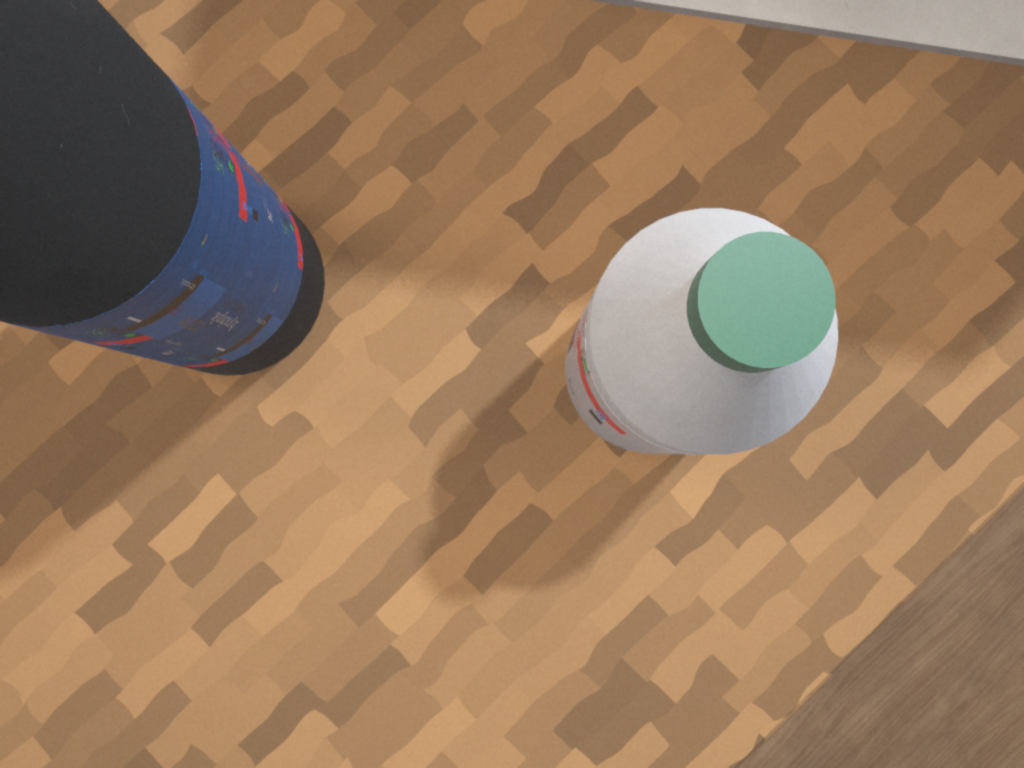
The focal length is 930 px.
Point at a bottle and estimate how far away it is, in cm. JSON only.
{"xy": [701, 336], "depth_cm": 20.7}
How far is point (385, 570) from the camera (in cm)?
36.8
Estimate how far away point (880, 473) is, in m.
0.371
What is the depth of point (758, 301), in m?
0.201
